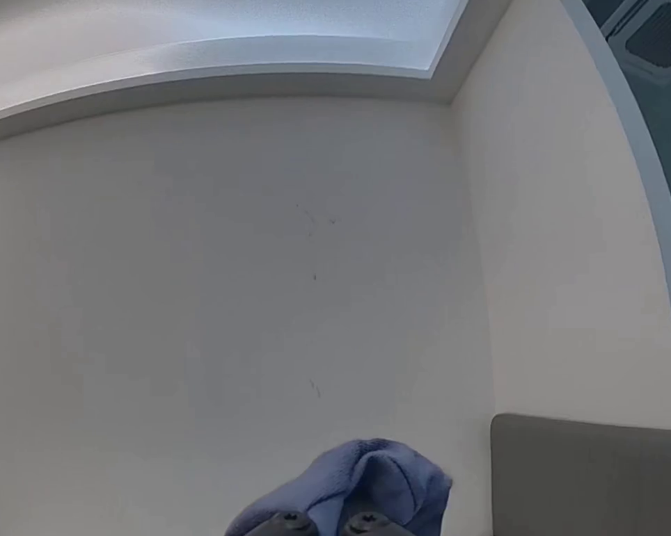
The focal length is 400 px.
What's the distance to the surface at x=7, y=509 from the camera position in m?
Maybe 1.01 m.
What's the distance from my viewpoint to the surface at x=528, y=201 in m?
1.21 m from the camera.
Q: distance between the surface at x=156, y=396 and the surface at x=105, y=14 in m?
1.71 m or so.
What depth would a depth sensor at the camera report for the surface at x=105, y=14 in m?
Its depth is about 1.41 m.
Kindly provide the distance between the surface at x=7, y=509 and the surface at x=113, y=476. Use m.
They're about 0.58 m apart.
If I'm looking through this camera, how far away is the surface at x=308, y=428 in m?
The depth is 1.27 m.
So how far away from us is the surface at x=156, y=396 in this picture in m?
I'd estimate 1.24 m.
